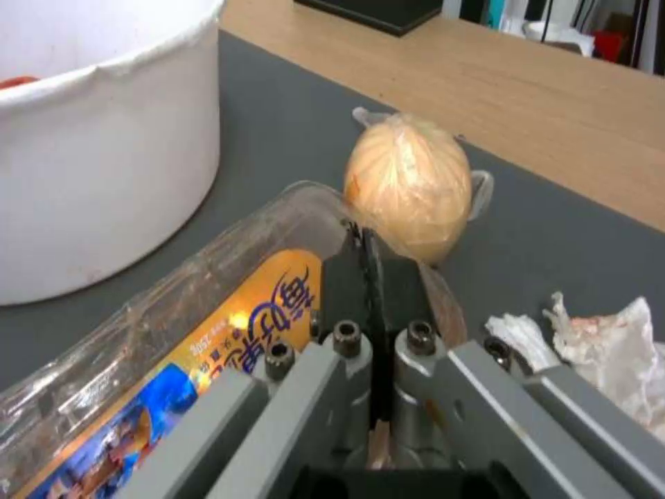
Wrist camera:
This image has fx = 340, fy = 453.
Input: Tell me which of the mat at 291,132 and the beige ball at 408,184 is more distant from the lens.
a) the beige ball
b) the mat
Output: b) the mat
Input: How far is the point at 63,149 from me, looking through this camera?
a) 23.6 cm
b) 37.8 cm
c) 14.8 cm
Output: c) 14.8 cm
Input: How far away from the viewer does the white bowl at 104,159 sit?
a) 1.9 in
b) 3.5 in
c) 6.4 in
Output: c) 6.4 in
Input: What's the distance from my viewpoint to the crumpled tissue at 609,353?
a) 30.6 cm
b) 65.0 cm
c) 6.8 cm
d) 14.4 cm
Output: d) 14.4 cm
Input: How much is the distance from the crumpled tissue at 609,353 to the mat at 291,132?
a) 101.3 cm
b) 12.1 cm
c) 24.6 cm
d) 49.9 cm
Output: c) 24.6 cm
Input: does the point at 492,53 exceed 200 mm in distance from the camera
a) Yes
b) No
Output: a) Yes
